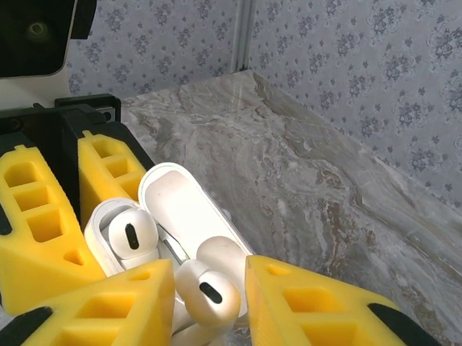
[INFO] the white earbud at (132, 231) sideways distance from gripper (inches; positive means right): -0.9
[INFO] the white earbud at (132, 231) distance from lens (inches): 3.8
